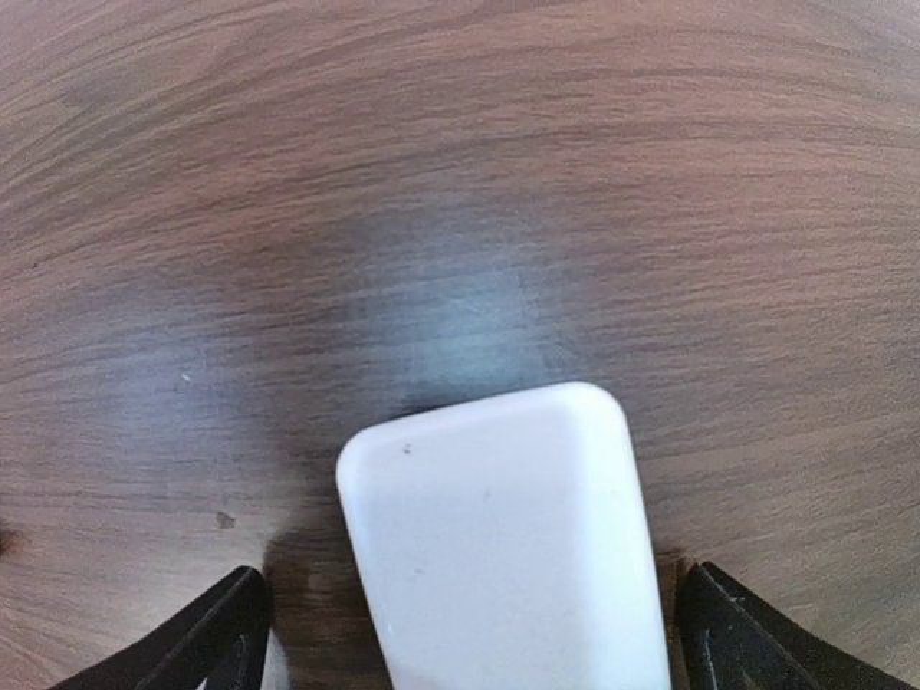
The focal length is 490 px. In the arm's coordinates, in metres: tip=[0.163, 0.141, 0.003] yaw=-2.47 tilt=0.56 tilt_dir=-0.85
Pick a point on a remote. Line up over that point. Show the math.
Remote: pixel (503, 554)
Spot straight below the gripper: (474, 603)
Offset right in the image ≈ 0.006 m
Offset up in the image ≈ 0.016 m
Image right, in the arm's axes = (cos(yaw), sin(yaw)) = (cos(-2.47), sin(-2.47)) = (-0.783, -0.622)
Image up, in the arm's axes = (-sin(yaw), cos(yaw)) = (0.622, -0.783)
Move = offset right * image right + offset up * image up = 0.006 * (-0.783, -0.622) + 0.016 * (0.622, -0.783) = (0.005, -0.016) m
Goal = tip + move = (0.163, 0.141) + (0.005, -0.016) = (0.168, 0.125) m
Distance to move = sqrt(0.005^2 + (-0.016)^2) = 0.017 m
Lined up before moving (within 0.02 m)? 0.017 < 0.02, so yes
